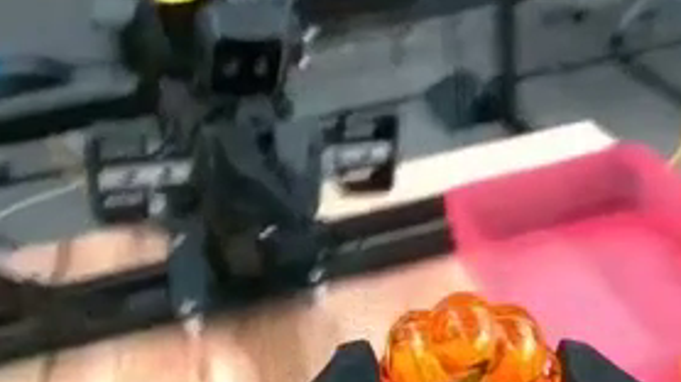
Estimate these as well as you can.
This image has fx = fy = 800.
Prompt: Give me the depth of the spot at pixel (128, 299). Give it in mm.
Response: 668 millimeters.

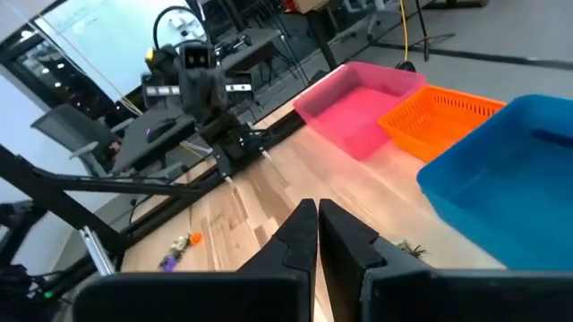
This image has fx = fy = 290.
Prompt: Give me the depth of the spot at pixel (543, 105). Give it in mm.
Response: 344 millimeters.

